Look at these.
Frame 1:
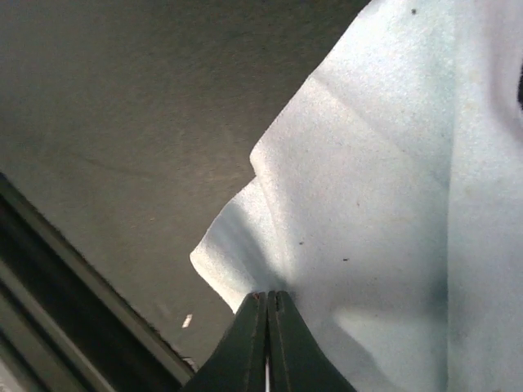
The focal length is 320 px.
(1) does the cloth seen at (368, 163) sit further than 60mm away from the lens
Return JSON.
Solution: {"answer": true}
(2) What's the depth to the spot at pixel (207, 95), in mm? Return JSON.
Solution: {"answer_mm": 99}
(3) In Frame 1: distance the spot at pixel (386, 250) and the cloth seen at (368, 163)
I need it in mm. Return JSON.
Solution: {"answer_mm": 23}
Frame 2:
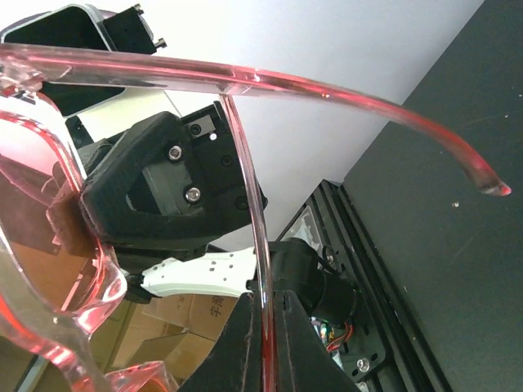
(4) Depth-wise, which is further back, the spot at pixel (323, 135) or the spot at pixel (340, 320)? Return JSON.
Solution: {"answer": "spot at pixel (323, 135)"}
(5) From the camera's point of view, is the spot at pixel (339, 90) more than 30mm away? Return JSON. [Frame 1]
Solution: {"answer": true}
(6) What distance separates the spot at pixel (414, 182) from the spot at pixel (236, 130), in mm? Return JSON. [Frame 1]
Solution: {"answer_mm": 51}
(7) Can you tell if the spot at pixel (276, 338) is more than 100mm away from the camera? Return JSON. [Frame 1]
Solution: {"answer": false}
